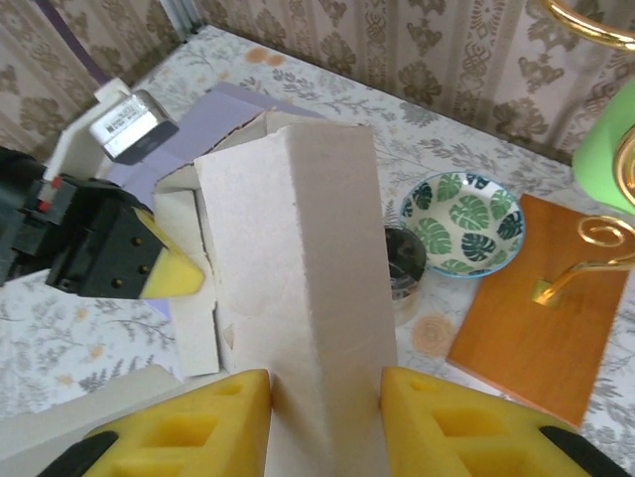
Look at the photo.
Prompt: How far does the camera sit from the small dark-lined pot at x=405, y=260 in inches? Digits only.
Response: 12.7

Prompt: What's the distance from my viewpoint to the paper box at x=298, y=238 in inches? Digits only.
Response: 3.1

Prompt: Estimate how far from the lens the spot at pixel x=425, y=110 is. Report lengths in inches. Digits only.
Response: 21.3

Prompt: Give me the depth of the orange board at x=531, y=318. Report lengths in inches. Digits only.
Response: 14.8

Prompt: What is the distance between the camera and the spot at pixel x=224, y=49 in inches? Digits only.
Response: 26.8

Prompt: What's the distance between the orange board at x=531, y=318 and the bowl at x=461, y=224 in inches? Digits only.
Response: 4.8

Prompt: Give me the depth of the spot at pixel x=130, y=18. Report lengths in inches. Digits only.
Response: 27.0

Prompt: From where the camera is, is the bowl at x=461, y=224 the more distant one compared to the silver tag at x=127, y=124?
Response: yep

